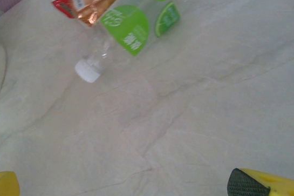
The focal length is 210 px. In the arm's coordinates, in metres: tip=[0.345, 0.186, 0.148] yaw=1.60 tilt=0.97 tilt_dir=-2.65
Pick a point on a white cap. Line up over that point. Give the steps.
White cap: at (88, 71)
Where the gripper would land: (201, 181)
Gap right in the picture ≈ -0.109 m
Gap up in the picture ≈ 0.131 m
Picture right, in the arm's axes = (cos(yaw), sin(yaw)) = (cos(1.60), sin(1.60)) = (-0.029, 1.000)
Picture up, in the arm's axes = (-sin(yaw), cos(yaw)) = (-1.000, -0.029)
Move = gap right * picture right + gap up * picture up = -0.109 * (-0.029, 1.000) + 0.131 * (-1.000, -0.029) = (-0.128, -0.113) m
New position = tip + move = (0.345, 0.186) + (-0.128, -0.113) = (0.217, 0.073) m
Length of the move = sqrt((-0.128)^2 + (-0.113)^2) = 0.171 m
Lined up before the move (within 0.02 m)? 0.171 >= 0.02, so no
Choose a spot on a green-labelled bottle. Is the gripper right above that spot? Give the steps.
Green-labelled bottle: at (133, 32)
Where the gripper would land: (201, 181)
Gap right in the picture ≈ -0.039 m
Gap up in the picture ≈ 0.153 m
Picture right, in the arm's axes = (cos(yaw), sin(yaw)) = (cos(1.60), sin(1.60)) = (-0.029, 1.000)
Picture up, in the arm's axes = (-sin(yaw), cos(yaw)) = (-1.000, -0.029)
Move = gap right * picture right + gap up * picture up = -0.039 * (-0.029, 1.000) + 0.153 * (-1.000, -0.029) = (-0.152, -0.043) m
New position = tip + move = (0.345, 0.186) + (-0.152, -0.043) = (0.193, 0.143) m
Length of the move = sqrt((-0.152)^2 + (-0.043)^2) = 0.158 m
Lined up (within 0.02 m)? 0.158 >= 0.02, so no
